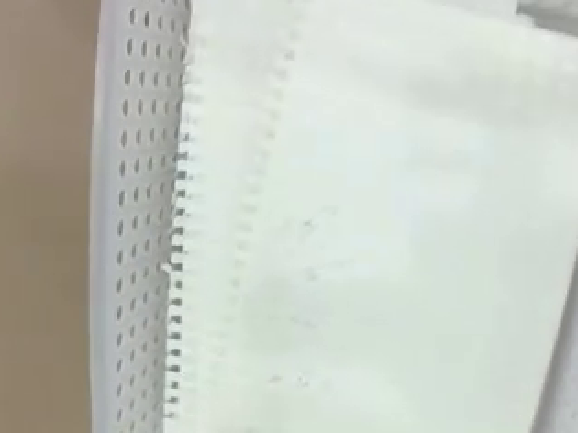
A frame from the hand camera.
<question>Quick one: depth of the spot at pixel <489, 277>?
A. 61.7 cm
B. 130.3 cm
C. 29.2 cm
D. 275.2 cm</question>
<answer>C. 29.2 cm</answer>
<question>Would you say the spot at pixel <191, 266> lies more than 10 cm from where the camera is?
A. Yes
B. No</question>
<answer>A. Yes</answer>
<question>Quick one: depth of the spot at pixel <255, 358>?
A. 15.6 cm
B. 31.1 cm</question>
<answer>B. 31.1 cm</answer>
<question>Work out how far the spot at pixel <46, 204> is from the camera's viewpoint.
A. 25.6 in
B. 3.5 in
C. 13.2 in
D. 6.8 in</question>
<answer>C. 13.2 in</answer>
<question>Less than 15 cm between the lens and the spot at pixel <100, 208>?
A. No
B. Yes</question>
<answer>A. No</answer>
